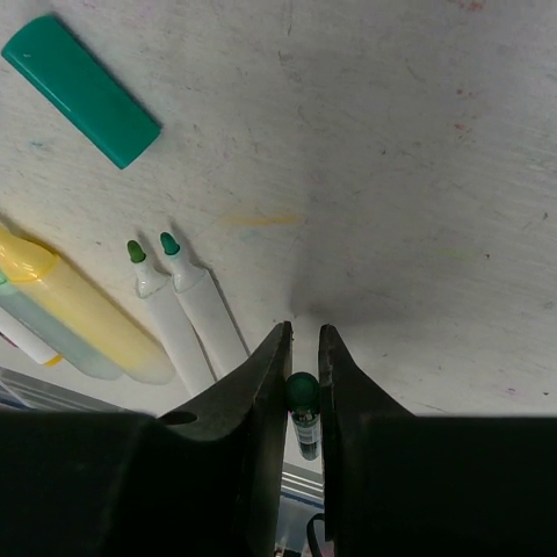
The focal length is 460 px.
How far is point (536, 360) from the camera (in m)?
0.14
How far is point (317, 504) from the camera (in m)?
0.40
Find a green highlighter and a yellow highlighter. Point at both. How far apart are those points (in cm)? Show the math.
Green highlighter: at (44, 52), depth ≈ 8.9 cm
Yellow highlighter: at (40, 273), depth ≈ 15.8 cm
Difference in the image plane ≈ 6.1 cm
Depth difference = 15.8 − 8.9 = 6.9 cm
Distance = √(difference in the image plane² + depth difference²) = √(6.1² + 6.9²) = 9.2 cm
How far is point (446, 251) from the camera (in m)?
0.11
